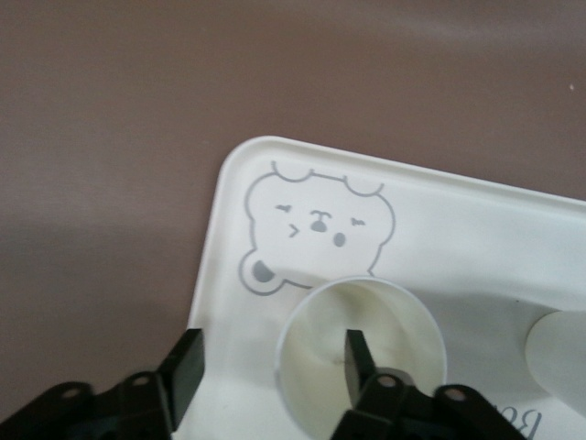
### Where along the depth axis is the spot at (179,202), counting from the camera?
A. 0.05 metres
B. 0.11 metres
C. 0.23 metres
D. 0.49 metres
C

### How far back from the lens is the spot at (219,35)?
A. 0.06 metres
B. 0.24 metres
C. 0.15 metres
D. 0.10 metres
B

### Checking: how far is the spot at (441,30) from my camera right now?
A. 0.11 metres
B. 0.17 metres
C. 0.26 metres
D. 0.07 metres
C

### the depth at the spot at (88,264)?
A. 0.39 metres
B. 0.23 metres
C. 0.68 metres
B

